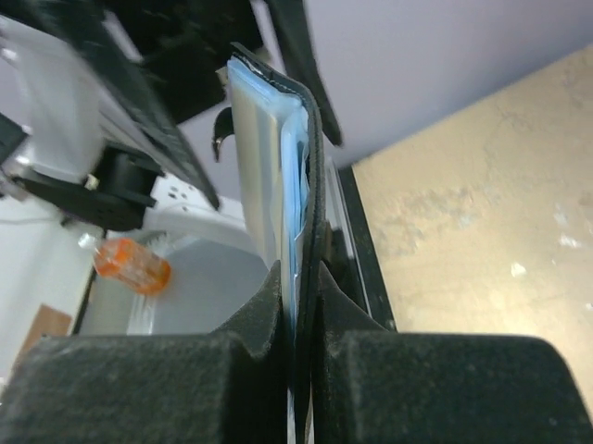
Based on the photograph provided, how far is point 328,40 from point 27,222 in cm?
273.4

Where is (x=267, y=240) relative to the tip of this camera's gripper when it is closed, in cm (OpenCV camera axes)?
(-1.7, -0.9, 3.6)

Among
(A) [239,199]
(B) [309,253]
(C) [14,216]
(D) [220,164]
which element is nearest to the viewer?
(B) [309,253]

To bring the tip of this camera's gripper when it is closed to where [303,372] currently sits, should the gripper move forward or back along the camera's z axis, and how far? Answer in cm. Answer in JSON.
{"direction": "back", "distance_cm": 6.2}

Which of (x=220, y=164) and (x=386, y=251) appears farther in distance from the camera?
(x=220, y=164)

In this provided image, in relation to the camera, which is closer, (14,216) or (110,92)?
(110,92)

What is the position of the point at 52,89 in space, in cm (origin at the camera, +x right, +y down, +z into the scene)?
(-21.2, -11.7, 30.4)

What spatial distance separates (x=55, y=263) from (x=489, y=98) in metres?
3.052

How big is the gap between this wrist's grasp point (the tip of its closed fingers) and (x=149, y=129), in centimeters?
10.7

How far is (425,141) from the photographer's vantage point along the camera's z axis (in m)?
0.687

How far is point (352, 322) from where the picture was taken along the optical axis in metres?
0.083

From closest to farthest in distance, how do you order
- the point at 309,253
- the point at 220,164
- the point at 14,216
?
the point at 309,253 < the point at 220,164 < the point at 14,216

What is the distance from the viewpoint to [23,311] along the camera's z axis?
7.727 ft

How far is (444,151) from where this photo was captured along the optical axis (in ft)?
2.136

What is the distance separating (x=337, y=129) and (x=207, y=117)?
0.542 metres

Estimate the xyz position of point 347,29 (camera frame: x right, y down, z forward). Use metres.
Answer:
(0.074, -0.323, 0.588)

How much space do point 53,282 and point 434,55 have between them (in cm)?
294.6

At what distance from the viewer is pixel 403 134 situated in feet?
2.456

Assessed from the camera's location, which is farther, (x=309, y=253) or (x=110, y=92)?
(x=110, y=92)

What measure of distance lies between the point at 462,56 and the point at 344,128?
0.243 meters

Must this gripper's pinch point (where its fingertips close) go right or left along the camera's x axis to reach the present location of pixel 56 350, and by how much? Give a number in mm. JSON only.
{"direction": "left", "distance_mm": 22}

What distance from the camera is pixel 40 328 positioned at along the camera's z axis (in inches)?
94.14

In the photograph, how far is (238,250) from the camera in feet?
2.635

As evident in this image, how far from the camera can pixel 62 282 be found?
8.796 ft

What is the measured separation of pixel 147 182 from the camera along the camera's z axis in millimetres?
447

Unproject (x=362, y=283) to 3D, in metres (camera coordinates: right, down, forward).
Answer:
(0.099, 0.094, 0.602)

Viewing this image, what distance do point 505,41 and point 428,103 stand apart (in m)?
0.155
